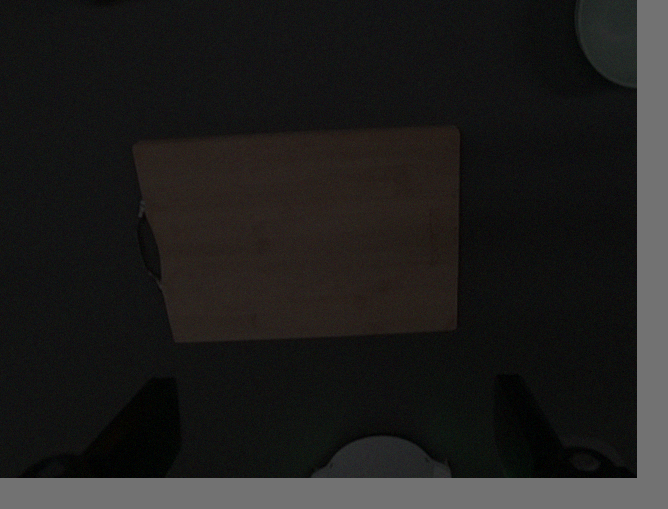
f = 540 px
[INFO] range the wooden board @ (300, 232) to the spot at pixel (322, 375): 197 mm.
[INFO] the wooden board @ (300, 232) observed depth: 583 mm.
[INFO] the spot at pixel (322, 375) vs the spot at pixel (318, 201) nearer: The spot at pixel (318, 201).
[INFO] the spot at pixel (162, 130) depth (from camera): 562 mm.
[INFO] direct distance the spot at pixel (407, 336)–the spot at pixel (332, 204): 192 mm.
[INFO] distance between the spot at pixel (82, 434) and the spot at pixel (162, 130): 424 mm.
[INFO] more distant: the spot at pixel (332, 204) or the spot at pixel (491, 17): The spot at pixel (332, 204).
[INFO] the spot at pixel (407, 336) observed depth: 640 mm.
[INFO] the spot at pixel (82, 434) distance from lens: 736 mm.
